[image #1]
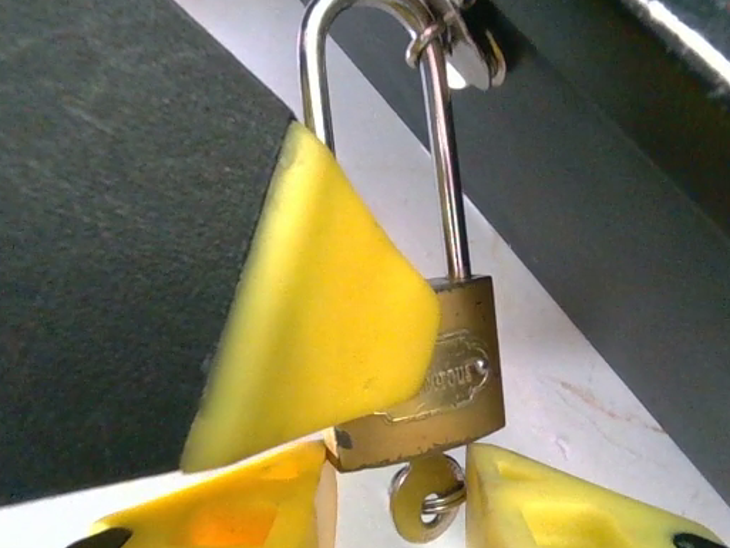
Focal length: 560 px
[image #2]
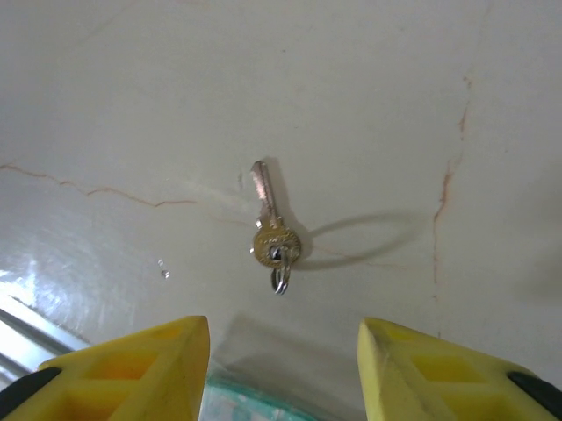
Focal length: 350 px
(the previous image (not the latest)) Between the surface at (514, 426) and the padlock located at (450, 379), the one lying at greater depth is the surface at (514, 426).
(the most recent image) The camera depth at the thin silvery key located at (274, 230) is 10.9 centimeters.
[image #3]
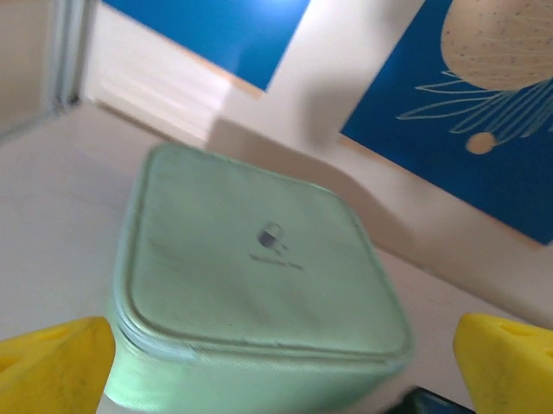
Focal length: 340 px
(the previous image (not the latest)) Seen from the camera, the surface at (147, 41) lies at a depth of 10.9 centimeters.
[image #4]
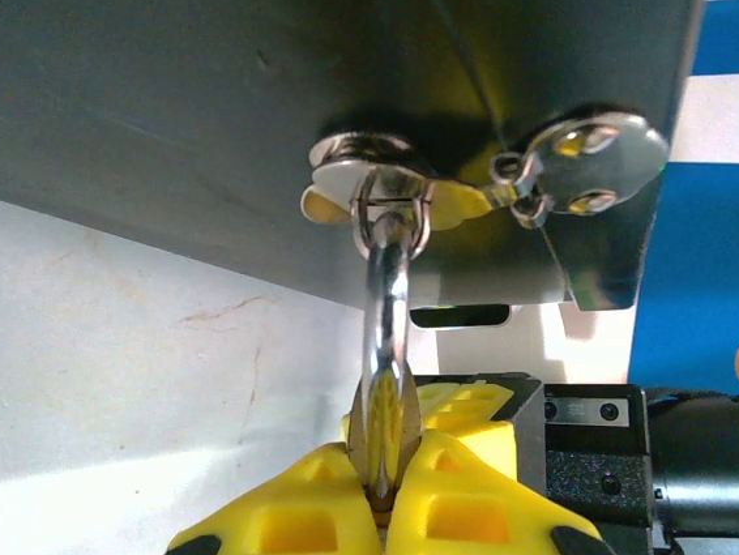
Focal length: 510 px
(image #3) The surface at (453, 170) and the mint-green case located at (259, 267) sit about 39.4 centimeters from each other.
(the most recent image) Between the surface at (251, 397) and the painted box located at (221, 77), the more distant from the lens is the surface at (251, 397).
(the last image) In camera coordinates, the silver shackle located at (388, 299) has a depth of 6.9 centimeters.
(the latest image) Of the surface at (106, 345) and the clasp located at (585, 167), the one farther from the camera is the surface at (106, 345).
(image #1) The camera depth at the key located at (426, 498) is 9.1 centimeters.
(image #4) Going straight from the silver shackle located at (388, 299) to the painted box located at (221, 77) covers 3.4 centimeters.
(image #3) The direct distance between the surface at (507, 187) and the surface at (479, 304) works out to 21.2 centimeters.
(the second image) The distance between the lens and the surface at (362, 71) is 9.1 centimeters.
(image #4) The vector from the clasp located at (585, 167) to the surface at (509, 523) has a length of 4.5 centimeters.
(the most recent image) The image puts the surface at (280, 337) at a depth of 19.0 centimeters.
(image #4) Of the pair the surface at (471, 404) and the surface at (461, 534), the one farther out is the surface at (471, 404).
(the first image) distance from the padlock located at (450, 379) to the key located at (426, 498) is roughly 2.2 centimeters
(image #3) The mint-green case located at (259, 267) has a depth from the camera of 28.1 centimeters.
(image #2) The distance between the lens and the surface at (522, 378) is 6.3 centimeters.
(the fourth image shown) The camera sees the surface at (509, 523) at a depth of 6.5 centimeters.
